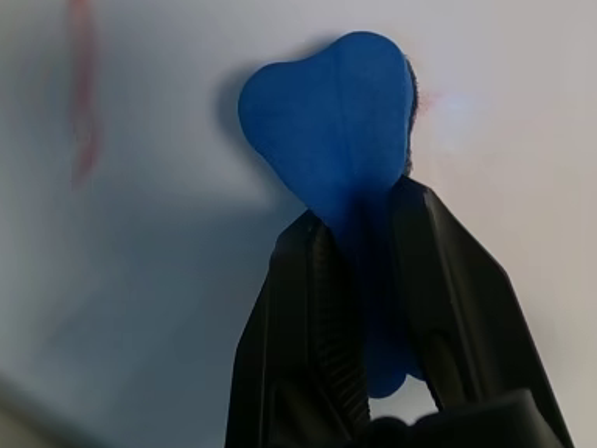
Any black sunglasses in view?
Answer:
No
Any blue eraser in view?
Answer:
Yes
